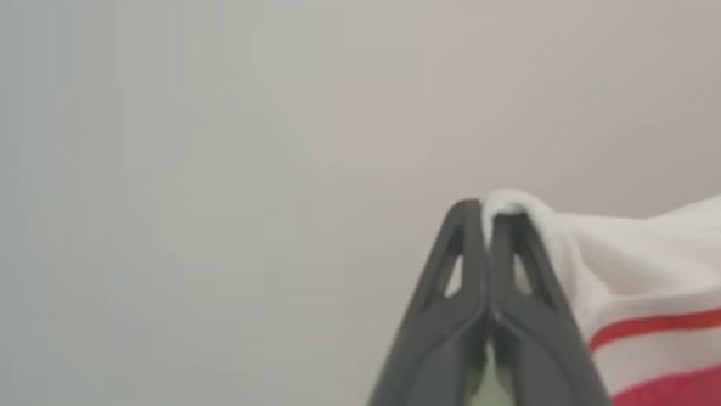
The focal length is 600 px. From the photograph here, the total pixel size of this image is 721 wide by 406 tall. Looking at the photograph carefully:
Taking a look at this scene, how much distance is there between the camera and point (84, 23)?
0.977 feet

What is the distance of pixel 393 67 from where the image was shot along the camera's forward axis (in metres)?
0.34

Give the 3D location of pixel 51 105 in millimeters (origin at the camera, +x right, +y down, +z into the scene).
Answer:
(-138, -46, 303)

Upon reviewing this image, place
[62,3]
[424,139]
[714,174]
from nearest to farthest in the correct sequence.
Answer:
[62,3], [424,139], [714,174]

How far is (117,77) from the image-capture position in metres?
0.31

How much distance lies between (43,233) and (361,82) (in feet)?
0.56

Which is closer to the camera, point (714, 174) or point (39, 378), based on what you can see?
point (39, 378)

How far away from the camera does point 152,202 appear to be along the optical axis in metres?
0.33

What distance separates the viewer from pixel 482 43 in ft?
1.15

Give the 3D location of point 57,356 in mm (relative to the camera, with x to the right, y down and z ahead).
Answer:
(-144, 74, 331)

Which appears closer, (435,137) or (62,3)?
(62,3)

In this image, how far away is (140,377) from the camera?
1.132 feet

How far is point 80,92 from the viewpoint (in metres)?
0.30

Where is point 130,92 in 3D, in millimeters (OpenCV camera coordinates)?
(-107, -53, 310)

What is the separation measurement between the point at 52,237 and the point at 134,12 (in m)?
0.11

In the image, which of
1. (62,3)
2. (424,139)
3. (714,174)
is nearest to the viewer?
(62,3)

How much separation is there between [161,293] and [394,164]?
0.14 meters

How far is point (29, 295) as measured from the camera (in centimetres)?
32.1

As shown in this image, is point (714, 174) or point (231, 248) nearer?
point (231, 248)

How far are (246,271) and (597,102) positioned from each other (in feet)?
0.81

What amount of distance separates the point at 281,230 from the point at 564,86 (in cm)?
19.9

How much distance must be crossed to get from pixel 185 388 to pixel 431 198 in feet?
0.55

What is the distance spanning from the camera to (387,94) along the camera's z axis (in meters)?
0.34
